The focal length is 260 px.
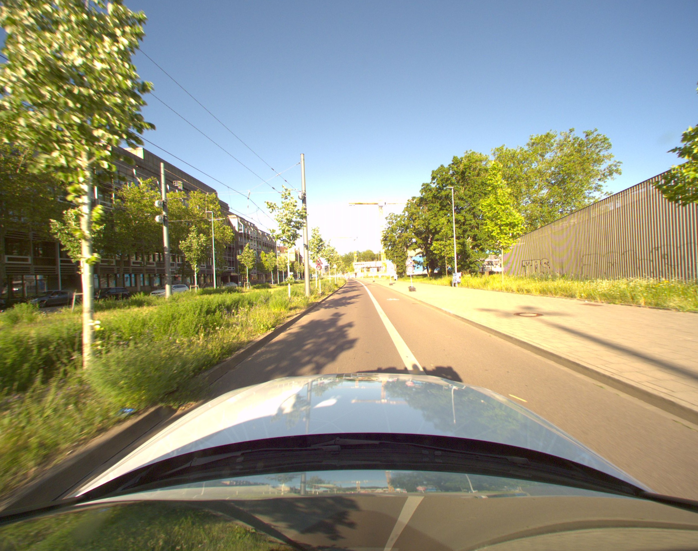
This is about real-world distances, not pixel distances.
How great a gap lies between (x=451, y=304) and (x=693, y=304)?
268 inches

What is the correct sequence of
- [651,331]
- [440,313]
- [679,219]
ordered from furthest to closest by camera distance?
[679,219]
[440,313]
[651,331]

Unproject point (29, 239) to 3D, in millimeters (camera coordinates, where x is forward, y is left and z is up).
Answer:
(26267, 32657, 3376)

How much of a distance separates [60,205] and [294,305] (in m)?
33.7

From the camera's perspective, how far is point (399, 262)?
52818 mm

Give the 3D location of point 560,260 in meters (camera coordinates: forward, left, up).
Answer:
(22.13, -17.51, 1.13)

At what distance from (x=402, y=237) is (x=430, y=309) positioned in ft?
121

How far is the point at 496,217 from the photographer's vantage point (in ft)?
61.6

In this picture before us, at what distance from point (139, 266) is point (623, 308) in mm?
55477

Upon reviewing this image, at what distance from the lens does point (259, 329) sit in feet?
21.8

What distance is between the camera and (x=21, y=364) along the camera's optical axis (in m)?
3.50

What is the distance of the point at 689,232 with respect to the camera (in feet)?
42.3

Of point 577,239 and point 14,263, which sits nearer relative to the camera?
point 577,239

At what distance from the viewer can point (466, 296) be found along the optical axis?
1462 cm

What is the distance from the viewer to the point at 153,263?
150 ft

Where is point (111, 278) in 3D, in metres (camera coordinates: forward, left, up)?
(39.60, 36.78, -0.60)

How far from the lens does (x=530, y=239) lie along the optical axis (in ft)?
86.5

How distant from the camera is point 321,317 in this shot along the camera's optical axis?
980 centimetres

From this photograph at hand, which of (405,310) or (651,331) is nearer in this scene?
(651,331)

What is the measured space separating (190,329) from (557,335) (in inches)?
309

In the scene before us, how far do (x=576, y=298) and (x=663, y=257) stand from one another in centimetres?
873

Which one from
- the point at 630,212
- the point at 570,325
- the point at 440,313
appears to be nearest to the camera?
the point at 570,325

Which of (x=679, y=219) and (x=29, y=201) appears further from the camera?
(x=29, y=201)
